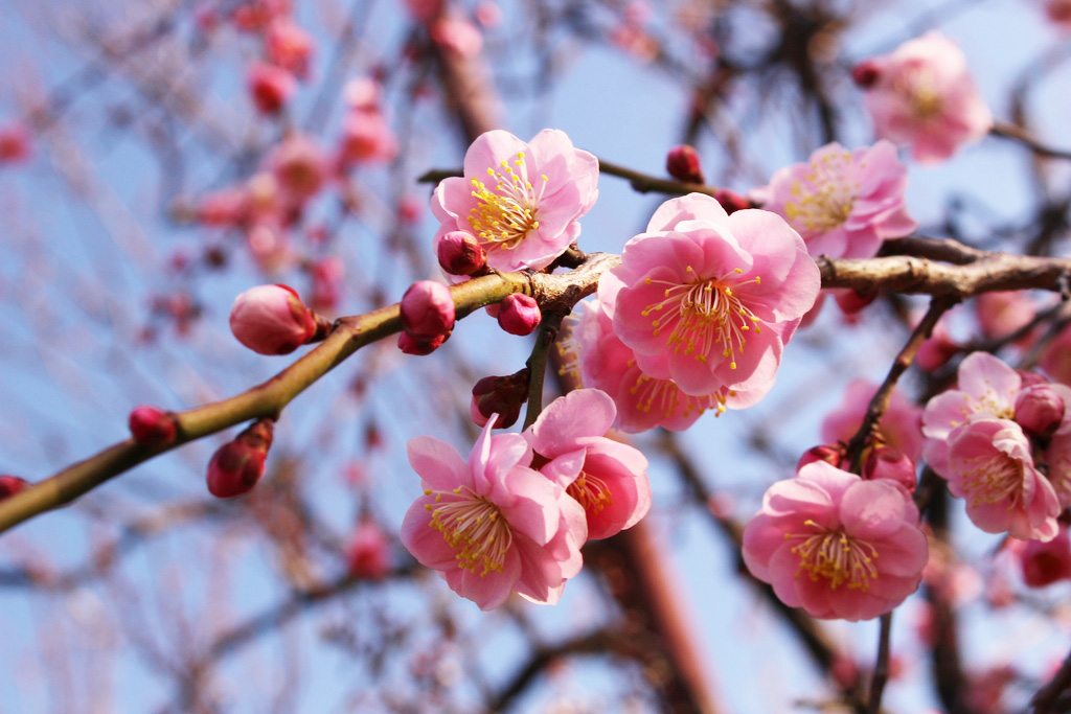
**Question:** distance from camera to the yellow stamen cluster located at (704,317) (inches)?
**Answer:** Approx. 5.0 inches.

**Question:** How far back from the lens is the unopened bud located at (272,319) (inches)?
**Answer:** Approx. 4.0 inches.

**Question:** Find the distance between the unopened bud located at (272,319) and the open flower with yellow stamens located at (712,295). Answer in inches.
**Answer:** Approx. 2.4 inches.

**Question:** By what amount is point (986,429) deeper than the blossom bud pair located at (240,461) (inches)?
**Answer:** Approx. 1.4 inches.

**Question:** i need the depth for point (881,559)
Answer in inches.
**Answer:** Approx. 5.2 inches.

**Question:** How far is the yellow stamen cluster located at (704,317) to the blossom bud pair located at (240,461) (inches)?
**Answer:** Approx. 2.5 inches.

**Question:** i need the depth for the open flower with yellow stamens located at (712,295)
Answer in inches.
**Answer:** Approx. 5.1 inches.

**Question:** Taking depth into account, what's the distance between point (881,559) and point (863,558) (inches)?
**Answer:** Approx. 0.1 inches.

